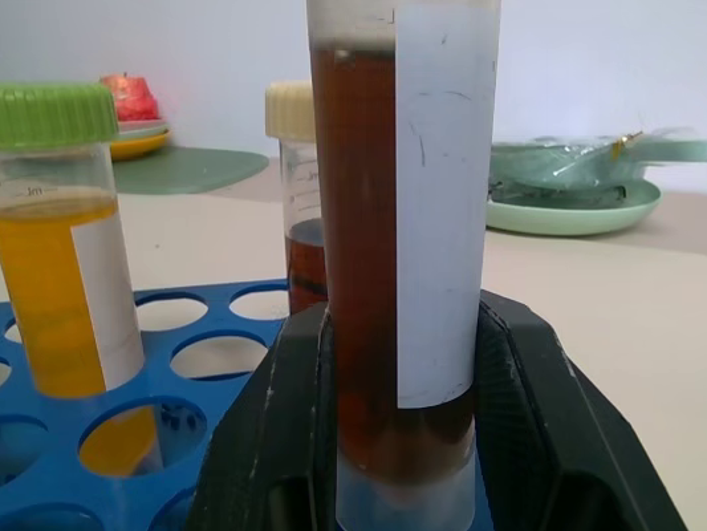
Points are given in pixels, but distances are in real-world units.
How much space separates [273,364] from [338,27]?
0.05 m

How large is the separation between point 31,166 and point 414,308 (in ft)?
0.31

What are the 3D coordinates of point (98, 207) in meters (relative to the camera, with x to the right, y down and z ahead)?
(-0.061, -0.014, 0.126)

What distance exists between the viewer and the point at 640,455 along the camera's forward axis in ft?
0.20

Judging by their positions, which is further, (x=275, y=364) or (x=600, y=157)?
(x=600, y=157)

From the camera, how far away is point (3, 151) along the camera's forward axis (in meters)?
0.11

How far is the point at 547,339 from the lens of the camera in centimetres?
7.6

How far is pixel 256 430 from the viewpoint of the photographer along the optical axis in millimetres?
63

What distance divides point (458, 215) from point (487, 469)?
39 mm

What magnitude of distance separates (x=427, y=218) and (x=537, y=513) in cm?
4.0

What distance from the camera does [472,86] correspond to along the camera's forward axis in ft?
0.24

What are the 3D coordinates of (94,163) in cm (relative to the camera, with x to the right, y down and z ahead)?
(-6.1, -2.4, 12.3)

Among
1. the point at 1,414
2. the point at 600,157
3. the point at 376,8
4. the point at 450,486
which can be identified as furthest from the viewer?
the point at 600,157

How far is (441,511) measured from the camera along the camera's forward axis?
0.308 feet

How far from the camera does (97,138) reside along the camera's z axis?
0.12 meters

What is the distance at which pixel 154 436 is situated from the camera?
134 millimetres

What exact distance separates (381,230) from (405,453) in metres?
0.04

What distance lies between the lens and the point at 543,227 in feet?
1.32

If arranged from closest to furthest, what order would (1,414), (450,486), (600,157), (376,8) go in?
(376,8)
(450,486)
(1,414)
(600,157)

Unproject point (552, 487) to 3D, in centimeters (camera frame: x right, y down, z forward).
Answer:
(2.2, 2.5, 5.8)

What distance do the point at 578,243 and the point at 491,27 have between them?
0.34m

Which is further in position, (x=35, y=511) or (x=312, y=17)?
(x=35, y=511)

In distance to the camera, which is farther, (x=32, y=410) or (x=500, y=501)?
(x=32, y=410)
